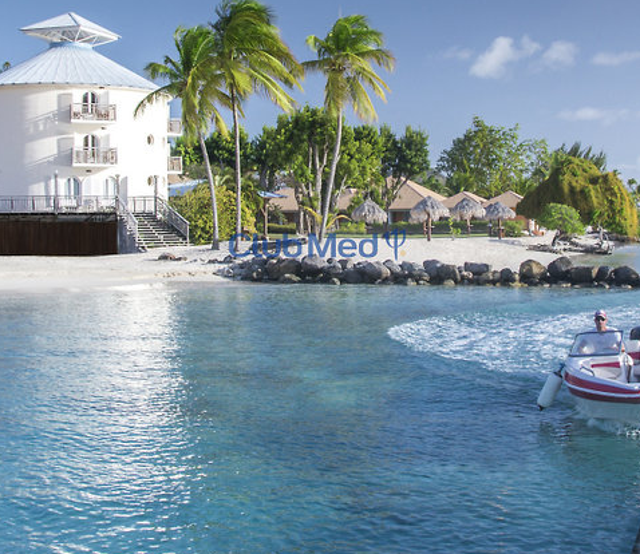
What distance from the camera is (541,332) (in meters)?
21.4

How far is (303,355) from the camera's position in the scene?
59.1 feet

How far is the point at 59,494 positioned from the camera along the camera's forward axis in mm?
9443

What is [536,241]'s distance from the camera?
5920 centimetres

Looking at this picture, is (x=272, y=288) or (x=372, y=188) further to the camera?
(x=372, y=188)

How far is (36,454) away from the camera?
35.8 feet

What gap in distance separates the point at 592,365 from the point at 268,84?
31593 mm

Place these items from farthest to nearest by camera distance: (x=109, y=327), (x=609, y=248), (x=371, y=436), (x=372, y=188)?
(x=372, y=188) → (x=609, y=248) → (x=109, y=327) → (x=371, y=436)

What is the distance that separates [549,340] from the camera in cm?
2006

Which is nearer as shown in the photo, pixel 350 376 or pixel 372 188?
pixel 350 376

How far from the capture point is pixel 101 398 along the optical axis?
546 inches

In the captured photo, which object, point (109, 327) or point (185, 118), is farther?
point (185, 118)

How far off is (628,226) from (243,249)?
44.1 meters

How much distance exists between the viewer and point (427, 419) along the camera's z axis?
1256cm

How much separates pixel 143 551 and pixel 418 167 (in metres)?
70.0

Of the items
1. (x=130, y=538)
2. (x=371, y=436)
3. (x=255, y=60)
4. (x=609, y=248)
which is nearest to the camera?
(x=130, y=538)

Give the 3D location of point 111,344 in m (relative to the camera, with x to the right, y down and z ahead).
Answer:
(-4.88, 1.58, 19.11)

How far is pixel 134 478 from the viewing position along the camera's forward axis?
9.96m

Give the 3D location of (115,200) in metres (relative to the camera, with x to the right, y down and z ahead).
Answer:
(-11.82, -4.46, 46.89)

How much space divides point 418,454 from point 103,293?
21.0 m

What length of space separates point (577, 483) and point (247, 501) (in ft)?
12.7

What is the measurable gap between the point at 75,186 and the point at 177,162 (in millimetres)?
6894

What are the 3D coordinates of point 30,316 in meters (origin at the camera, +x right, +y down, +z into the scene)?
(-8.54, 1.16, 23.98)
